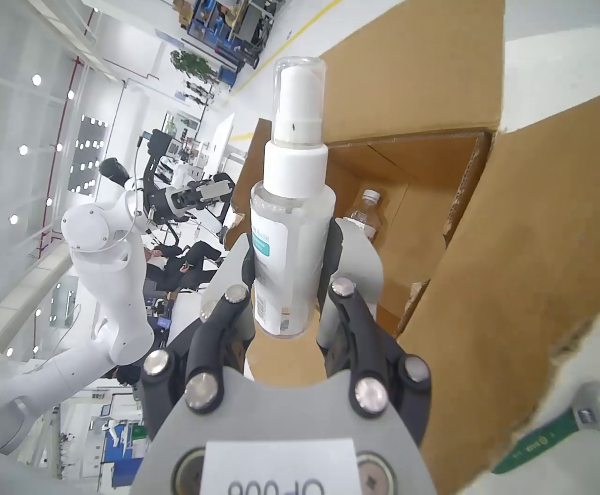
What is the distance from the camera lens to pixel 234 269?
3.89 inches

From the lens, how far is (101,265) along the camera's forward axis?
14.79 inches

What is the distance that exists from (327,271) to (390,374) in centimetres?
5.0

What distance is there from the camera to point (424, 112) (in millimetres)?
209

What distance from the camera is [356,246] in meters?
0.098

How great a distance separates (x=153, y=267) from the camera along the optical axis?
2.191 m

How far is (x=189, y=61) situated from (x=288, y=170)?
6625 mm

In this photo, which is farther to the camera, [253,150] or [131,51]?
[131,51]

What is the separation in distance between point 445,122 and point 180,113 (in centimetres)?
713.7

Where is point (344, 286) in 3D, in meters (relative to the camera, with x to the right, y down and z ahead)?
(0.019, 0.018, 0.084)

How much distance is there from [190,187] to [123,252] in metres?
0.169

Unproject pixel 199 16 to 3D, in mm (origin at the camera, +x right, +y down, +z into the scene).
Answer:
(-1774, -4212, 3938)

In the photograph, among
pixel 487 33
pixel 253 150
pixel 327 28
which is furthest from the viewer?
pixel 327 28

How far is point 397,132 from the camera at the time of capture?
0.237 meters

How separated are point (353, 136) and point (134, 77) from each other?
7.589 metres

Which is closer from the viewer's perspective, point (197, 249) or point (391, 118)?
point (391, 118)

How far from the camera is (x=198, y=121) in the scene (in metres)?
5.828

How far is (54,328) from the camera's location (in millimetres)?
5283

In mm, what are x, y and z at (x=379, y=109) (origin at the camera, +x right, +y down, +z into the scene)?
(99, -149, 253)

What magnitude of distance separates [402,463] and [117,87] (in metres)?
8.037

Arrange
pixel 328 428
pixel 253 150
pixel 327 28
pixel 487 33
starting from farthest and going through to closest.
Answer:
pixel 327 28 → pixel 253 150 → pixel 487 33 → pixel 328 428

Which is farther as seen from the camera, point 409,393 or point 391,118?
point 391,118

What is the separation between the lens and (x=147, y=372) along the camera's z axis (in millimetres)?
63
